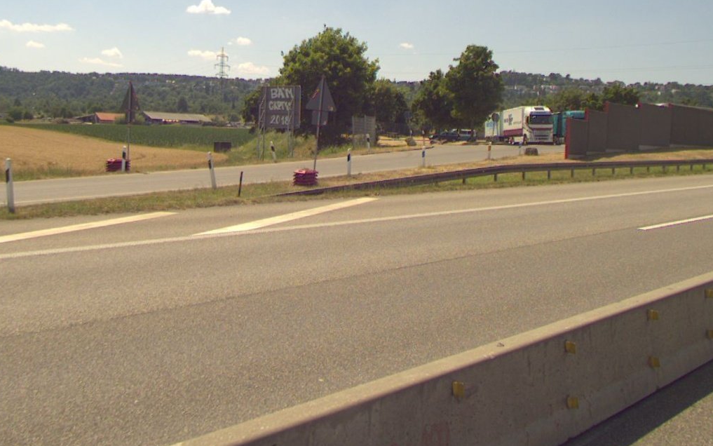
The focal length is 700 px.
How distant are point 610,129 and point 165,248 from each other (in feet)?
144

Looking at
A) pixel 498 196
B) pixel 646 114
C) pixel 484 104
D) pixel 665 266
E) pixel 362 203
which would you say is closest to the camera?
pixel 665 266

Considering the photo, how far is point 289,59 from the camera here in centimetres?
5395

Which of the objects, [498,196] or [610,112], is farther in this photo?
[610,112]

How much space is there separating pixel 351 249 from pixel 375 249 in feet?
1.06

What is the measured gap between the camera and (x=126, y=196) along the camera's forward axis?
16.8m

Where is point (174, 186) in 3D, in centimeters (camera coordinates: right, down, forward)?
(-536, -98, 2007)

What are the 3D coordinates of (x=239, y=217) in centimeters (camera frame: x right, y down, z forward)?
(-228, -10, 1345)

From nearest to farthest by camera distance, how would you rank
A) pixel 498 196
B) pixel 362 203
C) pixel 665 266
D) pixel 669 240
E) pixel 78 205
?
pixel 665 266, pixel 669 240, pixel 78 205, pixel 362 203, pixel 498 196

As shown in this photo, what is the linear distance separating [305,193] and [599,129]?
32385 mm

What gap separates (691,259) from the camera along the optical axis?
986cm

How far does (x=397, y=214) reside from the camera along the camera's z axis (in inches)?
573

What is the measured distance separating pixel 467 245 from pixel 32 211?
838cm

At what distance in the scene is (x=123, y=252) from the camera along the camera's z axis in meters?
9.12

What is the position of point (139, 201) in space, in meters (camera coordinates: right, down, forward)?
(-4.92, -0.44, 15.41)

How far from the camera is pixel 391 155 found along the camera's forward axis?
3980 centimetres

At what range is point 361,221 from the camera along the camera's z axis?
13.2 m

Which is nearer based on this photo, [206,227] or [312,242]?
[312,242]

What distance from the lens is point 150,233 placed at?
1085 cm

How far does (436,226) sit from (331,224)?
1877 mm

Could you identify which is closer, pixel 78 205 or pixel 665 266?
pixel 665 266

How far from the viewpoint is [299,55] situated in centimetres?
5389

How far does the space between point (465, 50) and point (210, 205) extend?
5503 centimetres
